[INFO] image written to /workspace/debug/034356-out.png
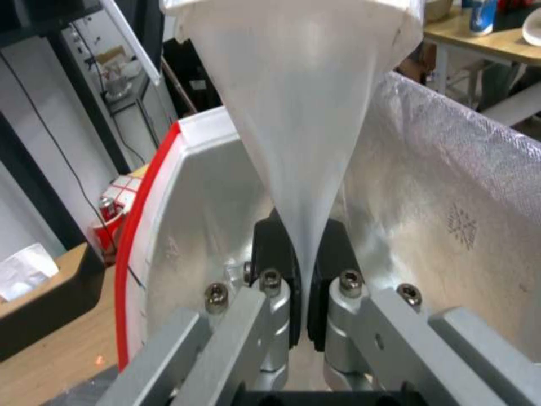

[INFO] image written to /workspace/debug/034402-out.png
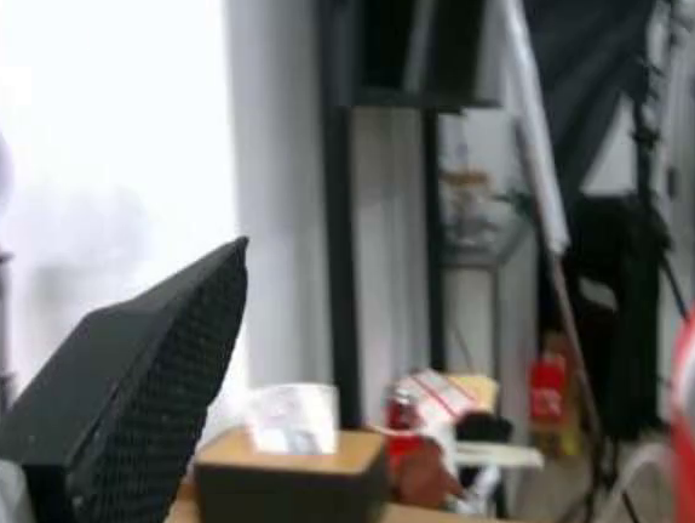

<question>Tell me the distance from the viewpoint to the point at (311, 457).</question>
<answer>73.6 centimetres</answer>
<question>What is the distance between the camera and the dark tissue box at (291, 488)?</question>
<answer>71.9 centimetres</answer>
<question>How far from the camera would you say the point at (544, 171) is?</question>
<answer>110.1 centimetres</answer>
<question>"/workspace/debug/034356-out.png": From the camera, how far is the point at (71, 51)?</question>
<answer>102.5 centimetres</answer>
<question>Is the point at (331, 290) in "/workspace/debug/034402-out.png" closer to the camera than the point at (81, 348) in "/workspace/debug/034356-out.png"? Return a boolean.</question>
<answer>false</answer>
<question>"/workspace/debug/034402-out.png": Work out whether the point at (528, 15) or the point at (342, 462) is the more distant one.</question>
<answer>the point at (528, 15)</answer>
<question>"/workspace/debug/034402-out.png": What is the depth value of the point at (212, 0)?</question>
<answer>78.9 centimetres</answer>
